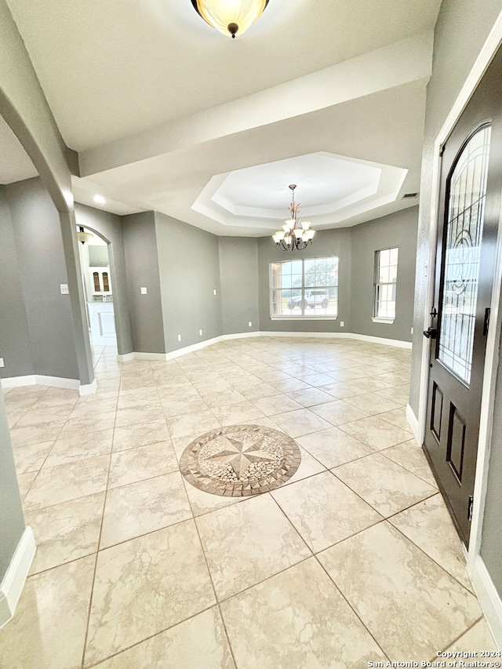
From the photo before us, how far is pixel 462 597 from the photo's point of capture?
41.7 inches

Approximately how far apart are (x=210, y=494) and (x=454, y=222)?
7.19ft

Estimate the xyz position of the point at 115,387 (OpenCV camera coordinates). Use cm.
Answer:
(-185, 73, 367)

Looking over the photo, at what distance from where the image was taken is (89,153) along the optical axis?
3.08 m

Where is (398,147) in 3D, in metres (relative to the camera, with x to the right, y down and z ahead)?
(1.53, -1.94, 2.78)

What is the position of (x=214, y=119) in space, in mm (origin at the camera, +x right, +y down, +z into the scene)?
(-331, -1948, 2430)

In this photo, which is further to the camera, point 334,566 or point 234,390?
point 234,390

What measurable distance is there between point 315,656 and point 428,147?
289 centimetres

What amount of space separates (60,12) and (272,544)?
3.26 m

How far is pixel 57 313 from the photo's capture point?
3631mm

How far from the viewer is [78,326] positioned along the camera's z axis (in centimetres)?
326

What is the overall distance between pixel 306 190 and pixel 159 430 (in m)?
4.61

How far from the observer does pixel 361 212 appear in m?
5.40

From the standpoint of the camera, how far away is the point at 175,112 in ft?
8.23

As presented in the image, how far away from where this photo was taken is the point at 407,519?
56.4 inches

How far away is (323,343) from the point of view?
6234 mm

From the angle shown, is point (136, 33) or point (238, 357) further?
point (238, 357)

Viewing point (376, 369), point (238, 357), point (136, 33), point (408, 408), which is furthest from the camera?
point (238, 357)

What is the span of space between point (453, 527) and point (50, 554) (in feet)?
6.63

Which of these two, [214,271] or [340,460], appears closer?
[340,460]

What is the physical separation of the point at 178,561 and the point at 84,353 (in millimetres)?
2805

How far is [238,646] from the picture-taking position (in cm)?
94

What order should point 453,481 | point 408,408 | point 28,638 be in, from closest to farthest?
point 28,638 → point 453,481 → point 408,408
